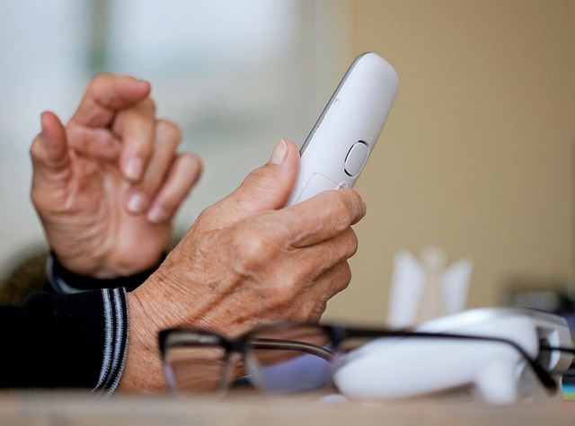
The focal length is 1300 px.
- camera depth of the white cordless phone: 62.8 cm.
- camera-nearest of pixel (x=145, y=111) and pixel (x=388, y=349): Pixel (x=388, y=349).
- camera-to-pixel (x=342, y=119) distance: 62.7 cm.
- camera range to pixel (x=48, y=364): 58.7 cm.
